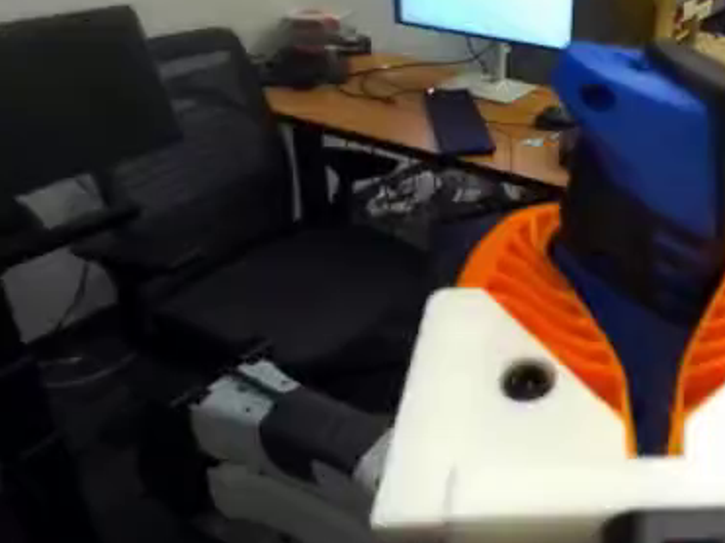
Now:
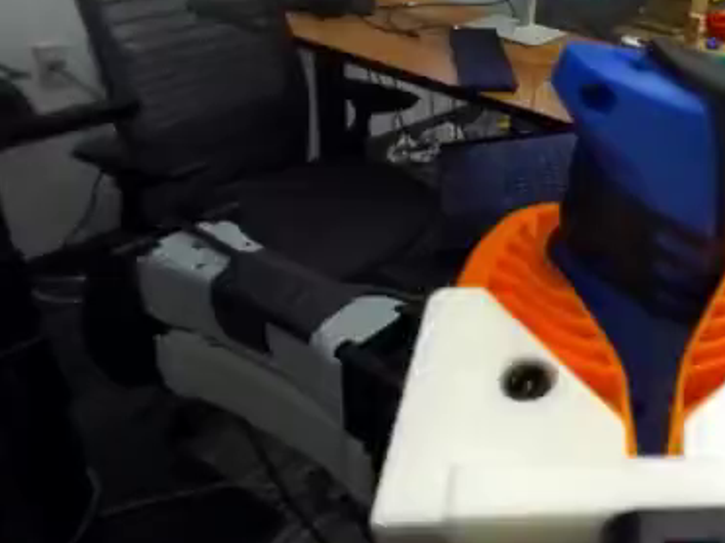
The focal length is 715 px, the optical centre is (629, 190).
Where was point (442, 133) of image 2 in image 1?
[421, 183]
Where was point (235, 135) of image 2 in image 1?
[222, 214]
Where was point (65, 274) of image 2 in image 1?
[58, 357]
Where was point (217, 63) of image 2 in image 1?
[201, 146]
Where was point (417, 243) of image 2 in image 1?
[408, 305]
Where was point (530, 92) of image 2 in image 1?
[507, 154]
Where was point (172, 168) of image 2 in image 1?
[169, 261]
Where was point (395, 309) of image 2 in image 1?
hidden
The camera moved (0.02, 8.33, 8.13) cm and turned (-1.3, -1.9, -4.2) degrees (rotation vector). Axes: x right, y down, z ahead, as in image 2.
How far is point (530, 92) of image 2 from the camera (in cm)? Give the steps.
Same point in image 1: (507, 154)
Lens distortion: small
Corrected for the turn = (507, 154) rotated by (1.3, 1.9, 4.2) degrees = (535, 130)
Shift in y = 130 − 92 = 38 px
Pixels from centre = 130 − 190 = -60 px
Depth = (focal length × move down − pixels from centre × move ahead) ÷ shift = (715 × 8.33 − (-60) × 8.13) ÷ 38 = (5955.95 − (-487.8)) ÷ 38 = 6443.75 ÷ 38 = 169.6 cm
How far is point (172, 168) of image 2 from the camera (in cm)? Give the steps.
Same point in image 1: (169, 261)
Lens distortion: small
Corrected for the turn = (169, 261) rotated by (1.3, 1.9, 4.2) degrees = (199, 211)
Shift in y = 211 − 168 = 43 px
Pixels from centre = 211 − 190 = 21 px
Depth = (focal length × move down − pixels from centre × move ahead) ÷ shift = (715 × 8.33 − 21 × 8.13) ÷ 43 = (5955.95 − 170.73) ÷ 43 = 5785.22 ÷ 43 = 134.5 cm
